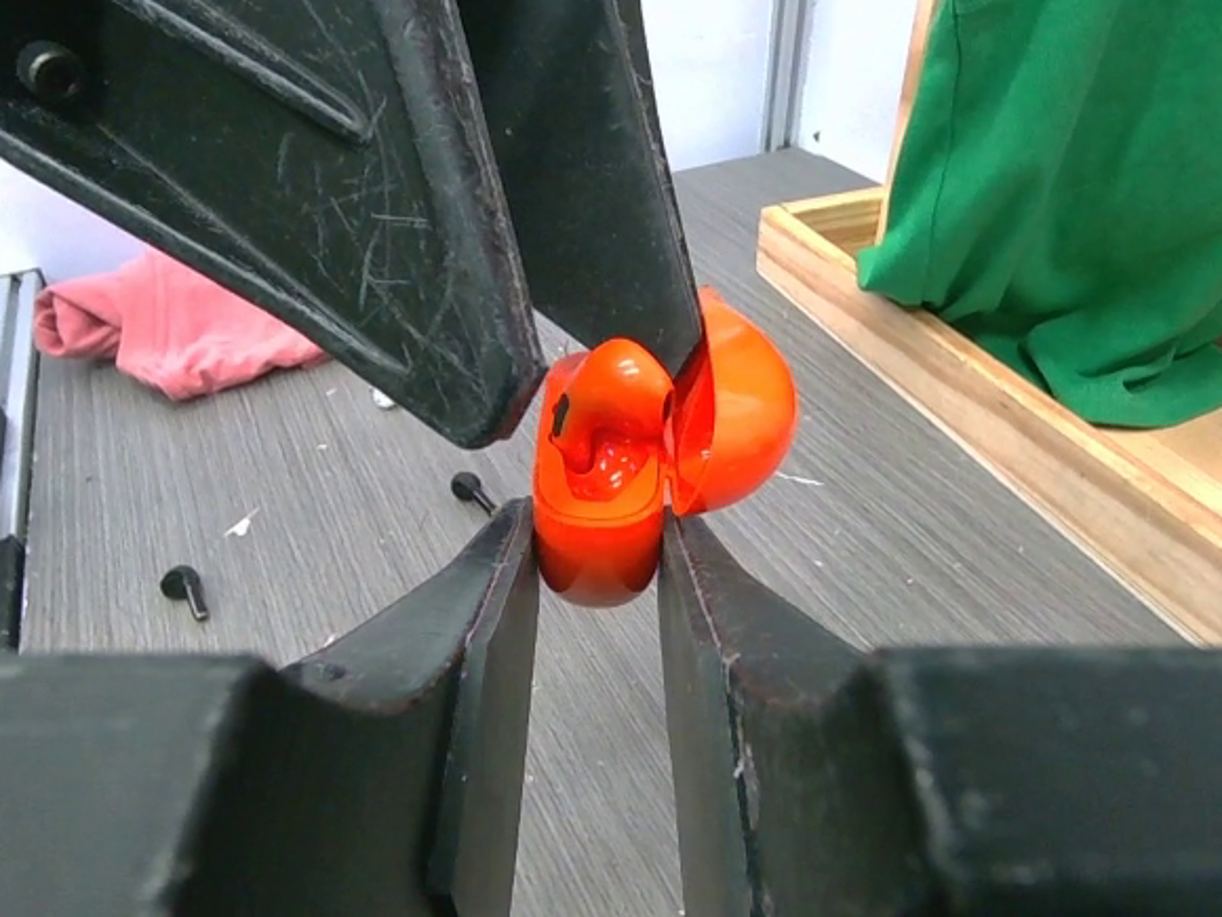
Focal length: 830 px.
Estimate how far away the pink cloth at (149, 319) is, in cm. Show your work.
True span ~ 15.7 cm
Endpoints: (53, 285), (283, 368)
Span in pixels = sqrt((283 - 53)**2 + (368 - 285)**2) = 245 px
Distance from the camera = focal length * true span / span in pixels = 830 * 15.7 / 245 = 53.2 cm
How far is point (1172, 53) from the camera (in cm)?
37.1
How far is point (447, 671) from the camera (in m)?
0.075
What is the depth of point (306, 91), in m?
0.091
